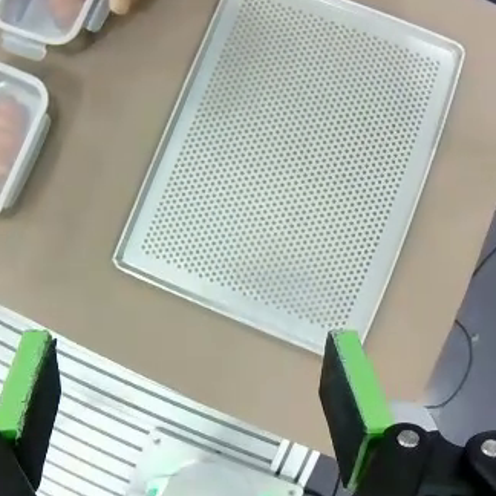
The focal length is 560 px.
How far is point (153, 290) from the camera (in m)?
0.65
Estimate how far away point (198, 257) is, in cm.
64.8
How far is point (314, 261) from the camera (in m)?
0.62
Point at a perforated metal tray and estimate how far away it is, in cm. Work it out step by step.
Pixel: (273, 208)
Edges: (175, 110), (414, 209)
Apparent size = √((414 − 175)² + (209 − 110)²) = 259 px
Actual size ≈ 30.8 cm
Distance = focal length × actual size / apparent size = 560 × 30.8 / 259 = 66.6 cm
